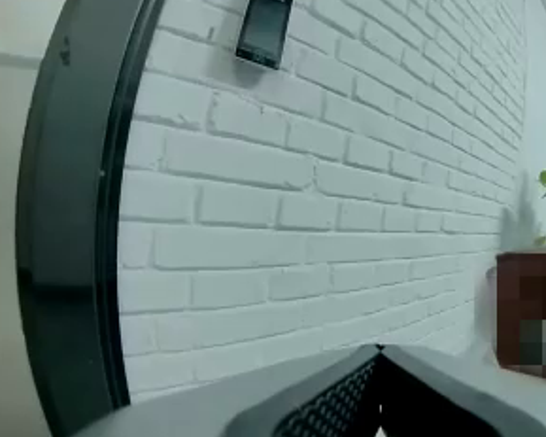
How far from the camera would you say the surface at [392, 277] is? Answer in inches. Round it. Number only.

25

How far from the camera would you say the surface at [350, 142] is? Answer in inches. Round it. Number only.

21

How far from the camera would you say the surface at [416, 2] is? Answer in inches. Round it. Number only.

22

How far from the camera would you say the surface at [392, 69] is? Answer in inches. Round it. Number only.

22

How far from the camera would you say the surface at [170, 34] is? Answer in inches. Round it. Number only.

15

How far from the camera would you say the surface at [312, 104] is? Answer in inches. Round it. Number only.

19

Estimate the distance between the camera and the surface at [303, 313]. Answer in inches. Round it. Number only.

21

